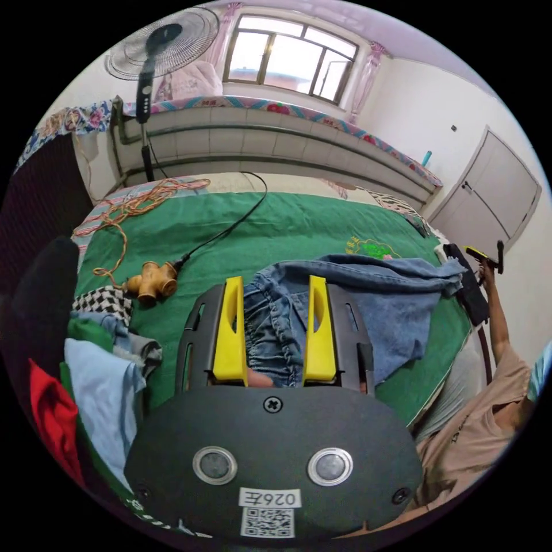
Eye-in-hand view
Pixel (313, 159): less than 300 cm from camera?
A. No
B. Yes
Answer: B
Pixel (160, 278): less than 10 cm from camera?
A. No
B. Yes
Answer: A
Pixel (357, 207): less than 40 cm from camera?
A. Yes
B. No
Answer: B
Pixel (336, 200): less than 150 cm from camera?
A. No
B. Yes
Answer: B
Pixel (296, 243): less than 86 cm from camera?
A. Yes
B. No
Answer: A
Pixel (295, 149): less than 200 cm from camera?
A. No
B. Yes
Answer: B
